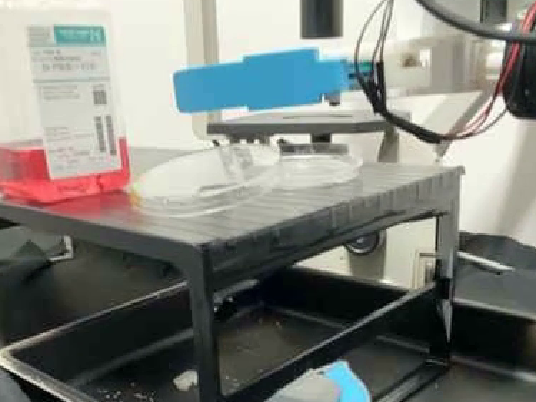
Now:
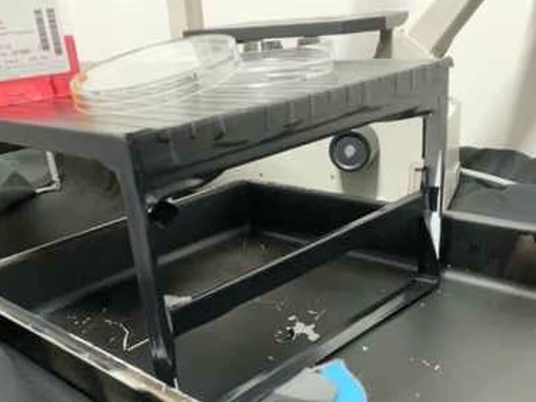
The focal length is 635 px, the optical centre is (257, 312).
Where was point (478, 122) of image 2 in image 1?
[471, 208]
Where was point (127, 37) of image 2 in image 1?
[139, 117]
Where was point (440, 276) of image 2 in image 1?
[451, 359]
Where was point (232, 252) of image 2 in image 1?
[250, 329]
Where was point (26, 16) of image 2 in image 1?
[88, 122]
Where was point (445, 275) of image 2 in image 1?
[455, 358]
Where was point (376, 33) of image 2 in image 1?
[382, 134]
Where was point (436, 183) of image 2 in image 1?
[448, 275]
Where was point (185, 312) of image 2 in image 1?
[236, 397]
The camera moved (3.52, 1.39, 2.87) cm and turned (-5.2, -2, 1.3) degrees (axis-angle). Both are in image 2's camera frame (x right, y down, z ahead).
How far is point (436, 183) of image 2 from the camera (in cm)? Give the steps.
Match in image 1: (448, 275)
Lens distortion: small
Corrected for the turn = (448, 275) rotated by (5.2, 2, -1.3) degrees = (473, 211)
Disparity in x = 473 - 436 = 37 px
Pixels from centre = 473 - 257 = 216 px
Depth = (focal length * move right - pixels from centre * move ahead) / disparity = (635 * 3.52 - 216 * 2.87) / 37 = (2235.2 - 619.92) / 37 = 1615.28 / 37 = 43.7 cm
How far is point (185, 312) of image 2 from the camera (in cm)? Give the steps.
Match in image 1: (236, 397)
Lens distortion: small
Corrected for the turn = (236, 397) rotated by (5.2, 2, -1.3) degrees = (260, 339)
Disparity in x = 260 - 185 = 75 px
Pixels from centre = 260 - 257 = 3 px
Depth = (focal length * move right - pixels from centre * move ahead) / disparity = (635 * 3.52 - 3 * 2.87) / 75 = (2235.2 - 8.61) / 75 = 2226.59 / 75 = 29.7 cm
